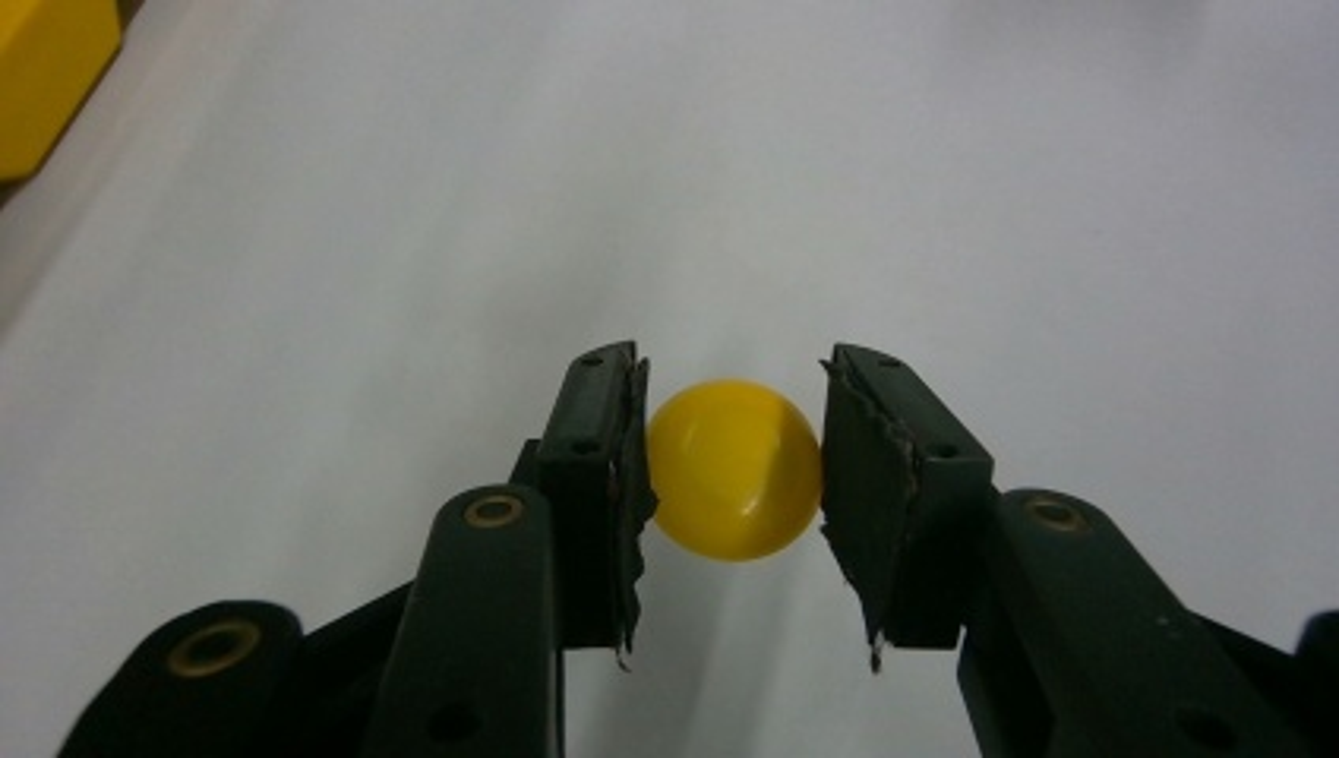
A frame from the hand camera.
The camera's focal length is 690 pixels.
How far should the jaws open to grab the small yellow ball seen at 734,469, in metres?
~0.023 meters.
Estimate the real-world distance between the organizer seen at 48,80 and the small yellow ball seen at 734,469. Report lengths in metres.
~0.224 meters.
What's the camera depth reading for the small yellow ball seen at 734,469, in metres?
~0.088 meters.
